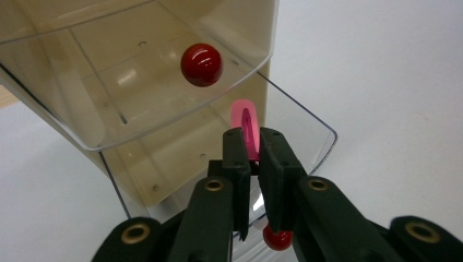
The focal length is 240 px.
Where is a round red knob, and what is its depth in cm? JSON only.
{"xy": [201, 59], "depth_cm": 9.2}
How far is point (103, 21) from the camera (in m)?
0.200
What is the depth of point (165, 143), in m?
0.225
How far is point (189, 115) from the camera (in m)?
0.241
